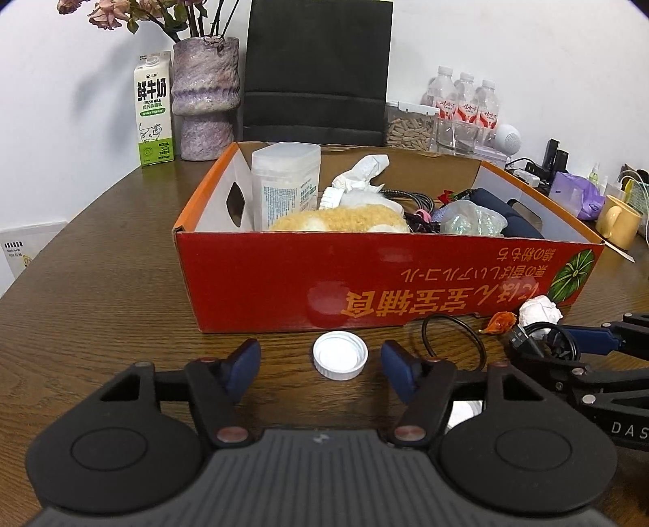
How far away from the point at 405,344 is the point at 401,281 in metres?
0.04

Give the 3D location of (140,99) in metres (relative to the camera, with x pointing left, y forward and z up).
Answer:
(0.343, 0.430, 0.325)

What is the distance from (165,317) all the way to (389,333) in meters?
0.15

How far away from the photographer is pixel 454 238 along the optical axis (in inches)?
5.93

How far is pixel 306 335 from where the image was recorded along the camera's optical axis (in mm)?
182

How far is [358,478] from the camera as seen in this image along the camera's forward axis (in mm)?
46

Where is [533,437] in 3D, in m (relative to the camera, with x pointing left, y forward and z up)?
(-0.047, 0.048, -0.037)

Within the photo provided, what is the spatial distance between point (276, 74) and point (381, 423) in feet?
1.74

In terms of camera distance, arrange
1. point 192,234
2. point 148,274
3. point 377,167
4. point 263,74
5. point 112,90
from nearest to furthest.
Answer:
point 192,234 → point 148,274 → point 377,167 → point 263,74 → point 112,90

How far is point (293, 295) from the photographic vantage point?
0.16 metres

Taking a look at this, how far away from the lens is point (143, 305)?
0.19 m

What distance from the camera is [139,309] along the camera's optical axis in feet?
0.62

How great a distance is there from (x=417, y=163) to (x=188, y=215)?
30.1 cm

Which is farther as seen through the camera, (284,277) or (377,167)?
(377,167)

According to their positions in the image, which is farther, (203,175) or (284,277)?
(203,175)

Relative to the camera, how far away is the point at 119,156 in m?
0.57

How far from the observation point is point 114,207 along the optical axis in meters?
0.34

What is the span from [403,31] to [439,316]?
0.63m

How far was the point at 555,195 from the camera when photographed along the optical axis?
0.49 meters

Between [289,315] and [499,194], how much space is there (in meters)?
0.31

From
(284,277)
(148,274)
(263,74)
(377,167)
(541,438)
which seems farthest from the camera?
(263,74)

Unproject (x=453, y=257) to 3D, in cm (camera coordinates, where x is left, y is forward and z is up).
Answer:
(-7.3, 15.8, 0.7)
